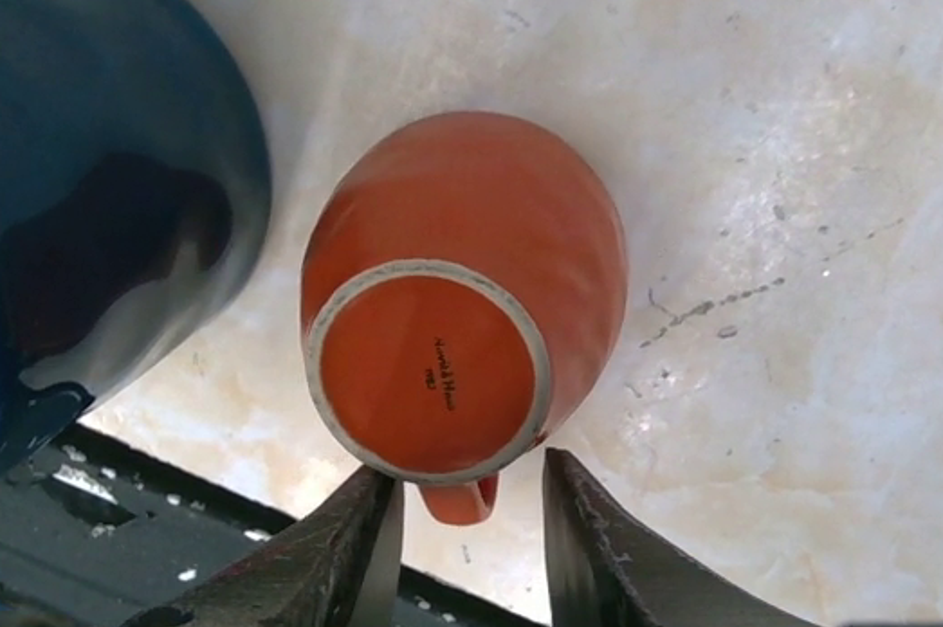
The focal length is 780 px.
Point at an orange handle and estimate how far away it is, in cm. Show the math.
Location: (462, 503)
Endpoints: (428, 507), (494, 498)
Span in pixels = √((494 − 428)² + (507 − 498)²) = 67 px
Physical span ≈ 1.3 cm
Distance = focal length × physical span / span in pixels = 780 × 1.3 / 67 = 15.1 cm
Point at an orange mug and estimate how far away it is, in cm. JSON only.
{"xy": [462, 269], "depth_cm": 10.7}
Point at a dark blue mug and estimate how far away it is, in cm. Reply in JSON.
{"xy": [0, 161], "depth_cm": 9.6}
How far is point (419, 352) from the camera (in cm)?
11.0
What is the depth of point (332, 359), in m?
0.11
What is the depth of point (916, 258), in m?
0.16
